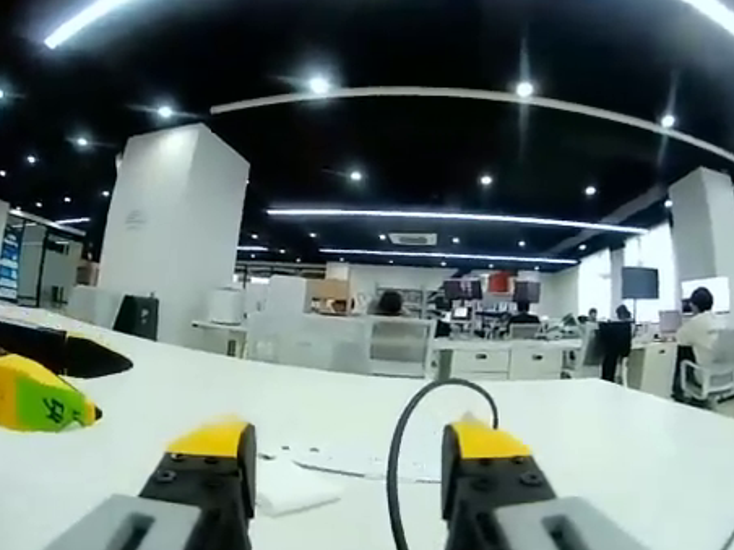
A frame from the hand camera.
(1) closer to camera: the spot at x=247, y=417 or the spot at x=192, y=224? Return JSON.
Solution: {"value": "spot at x=247, y=417"}
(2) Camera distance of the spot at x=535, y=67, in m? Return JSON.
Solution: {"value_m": 2.15}
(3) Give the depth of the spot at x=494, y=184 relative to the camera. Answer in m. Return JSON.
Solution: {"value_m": 4.28}
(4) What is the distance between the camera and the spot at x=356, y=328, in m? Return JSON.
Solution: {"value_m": 1.18}
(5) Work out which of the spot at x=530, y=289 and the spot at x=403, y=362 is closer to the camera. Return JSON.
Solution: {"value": "spot at x=403, y=362"}
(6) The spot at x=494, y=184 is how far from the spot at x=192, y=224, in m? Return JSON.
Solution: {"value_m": 3.69}
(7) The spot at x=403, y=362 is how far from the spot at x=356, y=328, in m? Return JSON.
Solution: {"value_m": 1.00}
